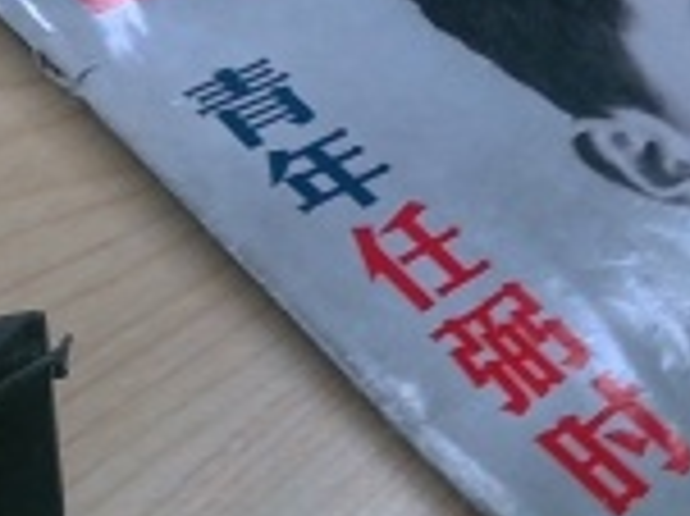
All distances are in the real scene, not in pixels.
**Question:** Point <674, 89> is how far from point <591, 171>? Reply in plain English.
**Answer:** 2.5 centimeters or so.

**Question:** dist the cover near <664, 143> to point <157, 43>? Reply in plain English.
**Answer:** My estimate is 8.7 centimeters.

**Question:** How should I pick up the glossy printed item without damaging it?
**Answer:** Hold it gently by its edges and support it from below so the cover doesn't bend, crease or smudge.

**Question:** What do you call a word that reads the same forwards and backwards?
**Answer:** It's called a palindrome, like "level".

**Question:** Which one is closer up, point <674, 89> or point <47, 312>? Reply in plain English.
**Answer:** Point <47, 312> is closest.

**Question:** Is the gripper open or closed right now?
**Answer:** I can't tell, because no gripper fingers are clearly visible in this view.

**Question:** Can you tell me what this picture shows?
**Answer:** It shows a close-up of a glossy grey book or magazine cover with dark blue and red Chinese characters and part of a person's head and ear, lying on a light wood-grain surface beside a dark object.

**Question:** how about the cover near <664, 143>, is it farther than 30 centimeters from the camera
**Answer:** no

